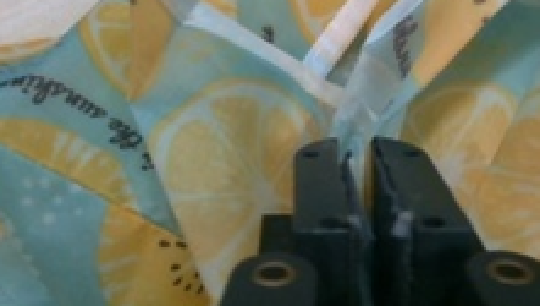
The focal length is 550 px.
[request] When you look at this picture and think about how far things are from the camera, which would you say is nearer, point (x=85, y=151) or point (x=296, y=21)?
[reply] Point (x=85, y=151).
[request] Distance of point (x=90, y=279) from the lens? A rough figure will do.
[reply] I'd estimate 10 centimeters.
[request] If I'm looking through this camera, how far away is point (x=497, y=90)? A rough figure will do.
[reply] 10 centimeters, roughly.
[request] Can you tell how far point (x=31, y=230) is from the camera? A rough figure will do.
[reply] 10 centimeters.
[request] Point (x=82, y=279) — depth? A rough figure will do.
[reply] Roughly 10 centimeters from the viewpoint.
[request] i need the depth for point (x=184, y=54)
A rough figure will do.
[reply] I'd say 12 centimeters.
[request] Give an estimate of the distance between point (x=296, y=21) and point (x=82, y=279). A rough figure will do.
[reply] About 8 centimeters.
